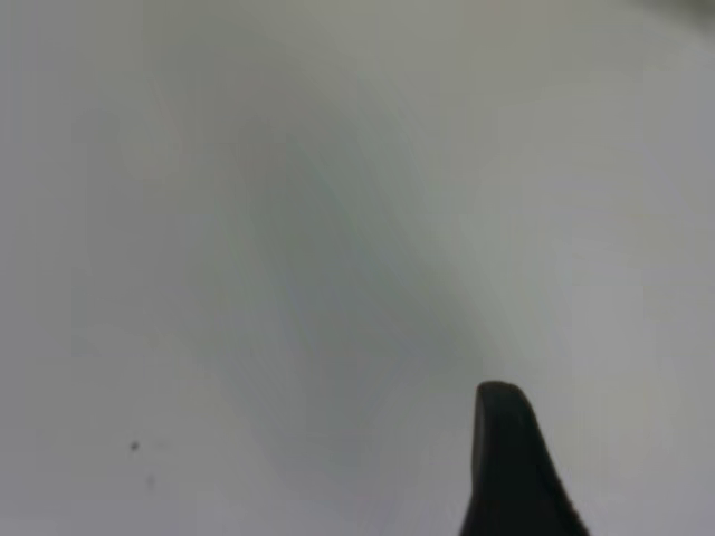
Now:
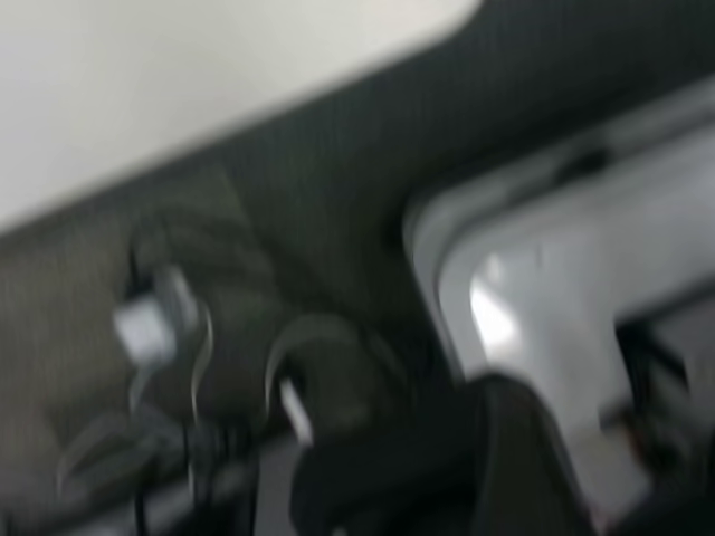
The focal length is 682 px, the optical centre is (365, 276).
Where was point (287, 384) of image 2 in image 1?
out of view
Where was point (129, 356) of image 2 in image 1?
out of view
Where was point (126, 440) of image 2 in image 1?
out of view
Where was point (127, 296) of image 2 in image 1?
out of view
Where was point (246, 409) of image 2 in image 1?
out of view
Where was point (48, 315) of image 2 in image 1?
out of view
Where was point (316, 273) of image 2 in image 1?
out of view
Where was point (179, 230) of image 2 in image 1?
out of view
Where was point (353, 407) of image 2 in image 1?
out of view
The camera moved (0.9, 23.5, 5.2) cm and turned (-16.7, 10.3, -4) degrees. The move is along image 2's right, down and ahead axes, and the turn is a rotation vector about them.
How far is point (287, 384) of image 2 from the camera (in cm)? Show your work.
In image 1: out of view, so can't triangulate
Depth by eye ~ 150.3 cm
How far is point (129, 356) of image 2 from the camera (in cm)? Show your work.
In image 1: out of view, so can't triangulate
Depth by eye ~ 147.3 cm
